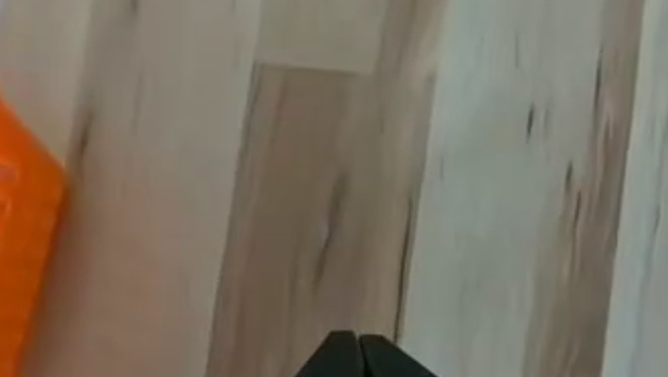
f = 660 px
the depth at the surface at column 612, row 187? Around 5.9 inches
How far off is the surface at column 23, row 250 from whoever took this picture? Around 5.5 inches
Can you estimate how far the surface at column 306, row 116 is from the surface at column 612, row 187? Around 2.8 inches
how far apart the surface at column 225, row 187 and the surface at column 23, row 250 Around 1.9 inches
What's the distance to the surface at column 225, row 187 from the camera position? Around 6.2 inches
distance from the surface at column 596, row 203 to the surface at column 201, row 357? Around 3.8 inches
